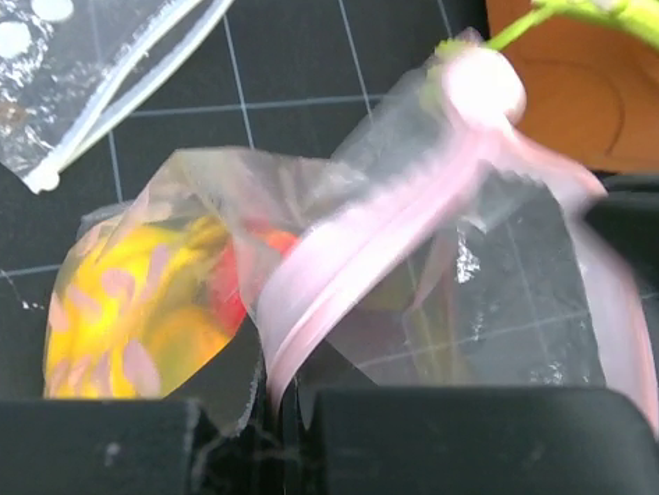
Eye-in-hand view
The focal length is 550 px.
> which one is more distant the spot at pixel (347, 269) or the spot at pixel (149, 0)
spot at pixel (149, 0)
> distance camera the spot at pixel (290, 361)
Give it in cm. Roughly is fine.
10
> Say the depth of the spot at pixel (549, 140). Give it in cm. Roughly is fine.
46
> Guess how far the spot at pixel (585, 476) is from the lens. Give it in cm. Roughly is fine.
3
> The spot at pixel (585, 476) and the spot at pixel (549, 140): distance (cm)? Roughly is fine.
47
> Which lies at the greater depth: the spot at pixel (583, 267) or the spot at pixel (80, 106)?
spot at pixel (80, 106)
